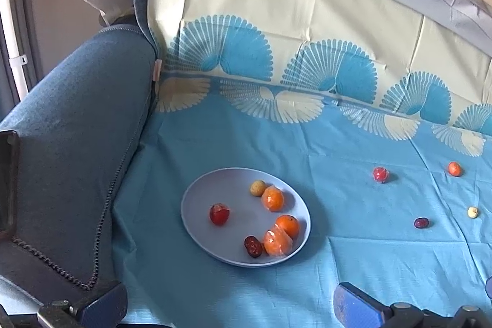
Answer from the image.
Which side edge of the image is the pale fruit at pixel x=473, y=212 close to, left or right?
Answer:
right
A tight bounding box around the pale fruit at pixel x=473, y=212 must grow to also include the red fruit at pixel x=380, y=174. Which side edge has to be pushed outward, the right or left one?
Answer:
left
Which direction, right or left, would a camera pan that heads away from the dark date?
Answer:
left
